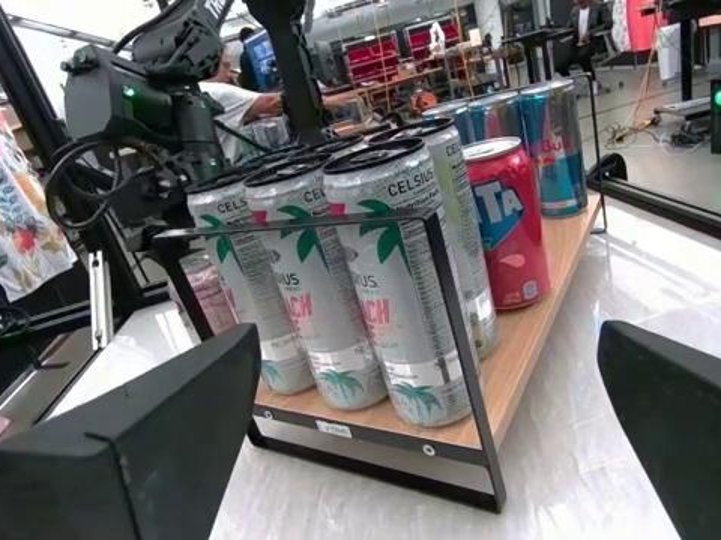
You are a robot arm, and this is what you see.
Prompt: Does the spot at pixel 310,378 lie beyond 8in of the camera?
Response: Yep.

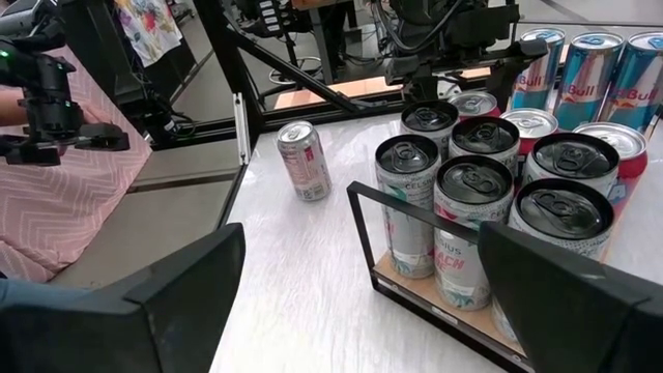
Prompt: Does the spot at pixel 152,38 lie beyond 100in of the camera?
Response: Yep.

